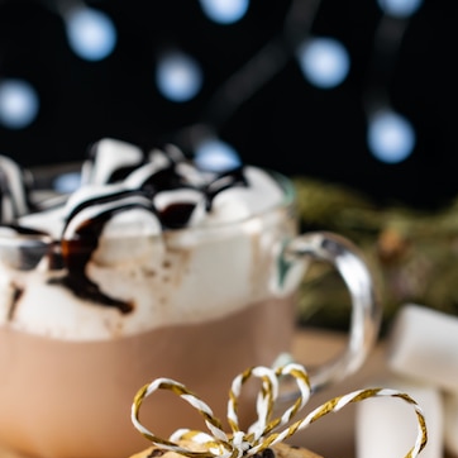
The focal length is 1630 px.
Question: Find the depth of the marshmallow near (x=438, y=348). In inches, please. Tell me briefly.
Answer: Around 19.1 inches.

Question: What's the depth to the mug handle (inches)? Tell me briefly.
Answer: About 18.7 inches.

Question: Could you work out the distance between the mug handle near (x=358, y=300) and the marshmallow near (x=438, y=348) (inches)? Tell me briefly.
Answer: 1.2 inches or so.

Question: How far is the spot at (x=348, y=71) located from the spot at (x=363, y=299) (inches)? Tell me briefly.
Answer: Estimated: 10.6 inches.

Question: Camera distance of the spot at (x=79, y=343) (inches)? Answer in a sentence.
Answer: Its depth is about 17.4 inches.

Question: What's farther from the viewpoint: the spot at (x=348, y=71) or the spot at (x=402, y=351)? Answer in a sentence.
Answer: The spot at (x=348, y=71) is further.

